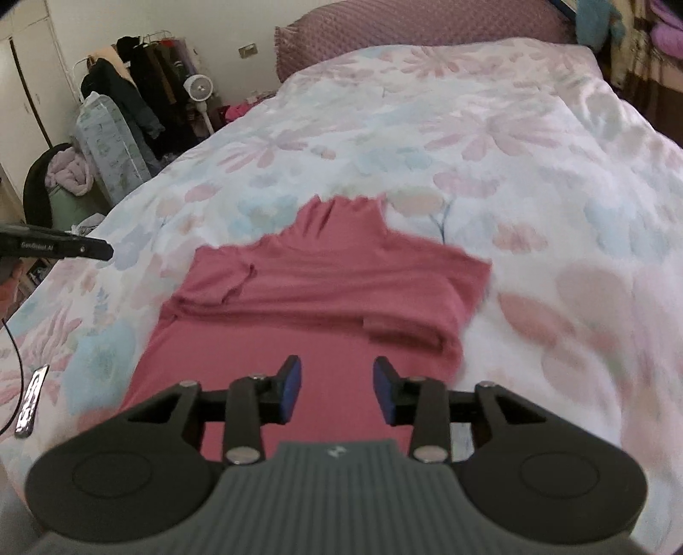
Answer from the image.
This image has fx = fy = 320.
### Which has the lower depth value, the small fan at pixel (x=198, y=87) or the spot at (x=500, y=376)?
the spot at (x=500, y=376)

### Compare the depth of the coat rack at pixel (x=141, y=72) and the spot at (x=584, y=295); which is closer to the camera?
the spot at (x=584, y=295)

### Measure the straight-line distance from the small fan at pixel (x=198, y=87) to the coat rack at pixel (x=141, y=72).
509 mm

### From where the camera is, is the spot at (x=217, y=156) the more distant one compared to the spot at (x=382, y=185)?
yes

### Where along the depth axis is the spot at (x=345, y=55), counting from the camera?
1445 mm

